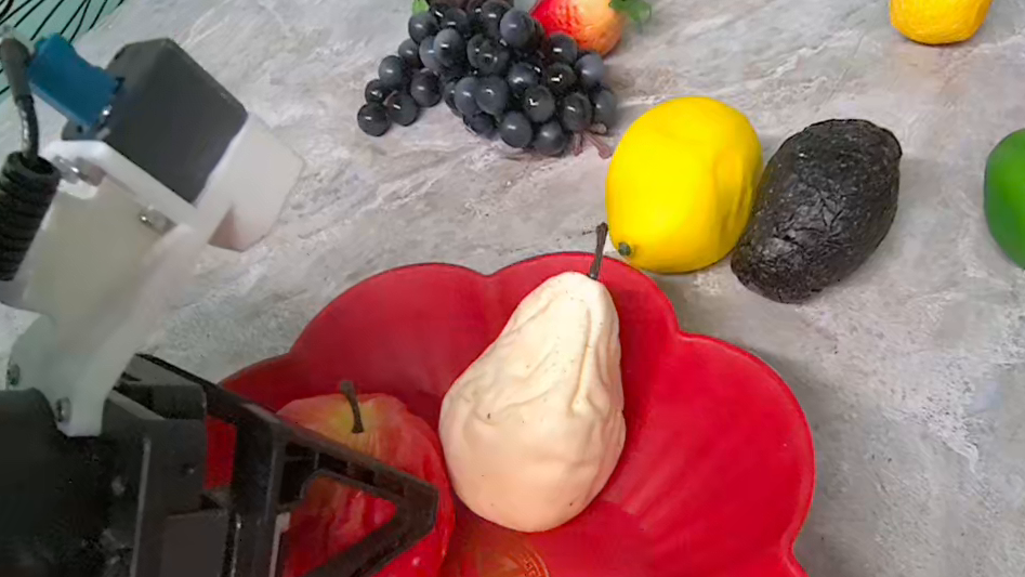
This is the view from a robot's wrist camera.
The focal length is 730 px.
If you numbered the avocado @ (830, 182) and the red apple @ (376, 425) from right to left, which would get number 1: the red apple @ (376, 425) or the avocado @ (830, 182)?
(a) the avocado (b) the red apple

(a) the avocado

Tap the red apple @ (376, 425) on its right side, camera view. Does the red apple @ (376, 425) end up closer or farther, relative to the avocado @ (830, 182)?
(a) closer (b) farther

(b) farther

